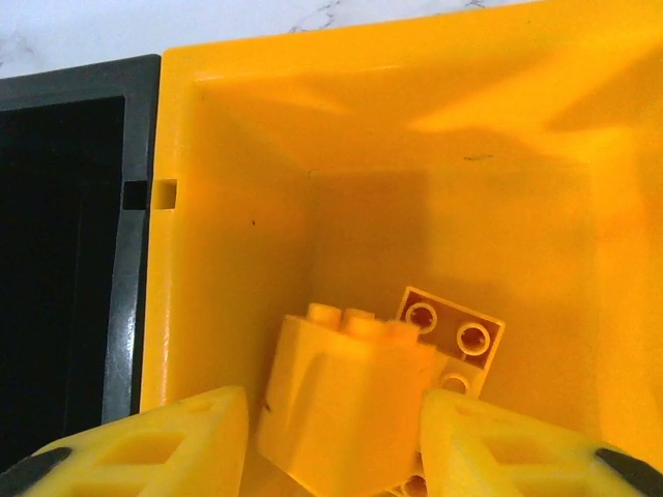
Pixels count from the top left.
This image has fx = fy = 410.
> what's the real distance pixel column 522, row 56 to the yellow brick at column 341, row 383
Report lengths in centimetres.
Just about 8.0 cm.
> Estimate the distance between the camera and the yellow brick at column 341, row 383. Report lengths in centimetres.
Around 9.9 cm.
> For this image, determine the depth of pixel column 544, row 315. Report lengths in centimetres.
That's 13.4 cm.
